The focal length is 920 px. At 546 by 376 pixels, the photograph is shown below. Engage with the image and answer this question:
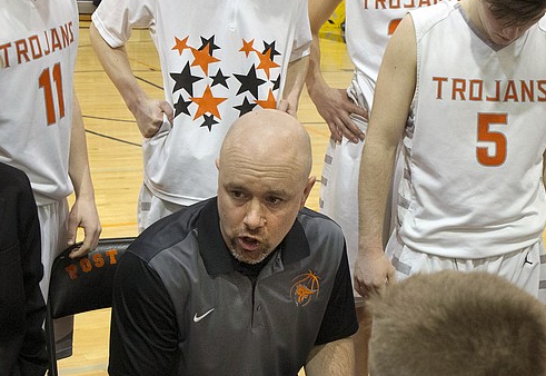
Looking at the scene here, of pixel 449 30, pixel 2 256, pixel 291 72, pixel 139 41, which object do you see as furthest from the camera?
pixel 139 41

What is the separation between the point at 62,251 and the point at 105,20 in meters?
0.98

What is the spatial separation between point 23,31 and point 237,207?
94 cm

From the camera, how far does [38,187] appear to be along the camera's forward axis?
282 centimetres

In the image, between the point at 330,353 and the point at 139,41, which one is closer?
the point at 330,353

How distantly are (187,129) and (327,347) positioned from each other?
1.15 m

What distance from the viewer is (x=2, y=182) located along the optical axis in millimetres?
2331

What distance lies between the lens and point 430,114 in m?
2.84

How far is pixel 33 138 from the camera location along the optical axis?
2770 mm

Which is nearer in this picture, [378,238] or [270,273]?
[270,273]

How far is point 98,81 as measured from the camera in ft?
38.3

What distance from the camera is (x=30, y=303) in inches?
94.9

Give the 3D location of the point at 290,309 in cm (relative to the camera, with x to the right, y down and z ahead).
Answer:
(5, 32, 238)

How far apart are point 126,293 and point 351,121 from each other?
60.1 inches

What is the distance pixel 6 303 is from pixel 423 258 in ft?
4.31

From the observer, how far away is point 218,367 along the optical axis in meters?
2.34

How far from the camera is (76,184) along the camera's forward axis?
10.3 feet

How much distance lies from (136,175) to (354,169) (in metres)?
4.15

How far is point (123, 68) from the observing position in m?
3.40

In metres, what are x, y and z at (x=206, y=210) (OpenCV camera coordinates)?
(-0.17, 0.06, 2.41)

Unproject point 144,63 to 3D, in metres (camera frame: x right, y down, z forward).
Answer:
(-1.89, -1.81, 13.46)

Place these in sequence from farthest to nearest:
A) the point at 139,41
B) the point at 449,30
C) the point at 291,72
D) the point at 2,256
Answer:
1. the point at 139,41
2. the point at 291,72
3. the point at 449,30
4. the point at 2,256
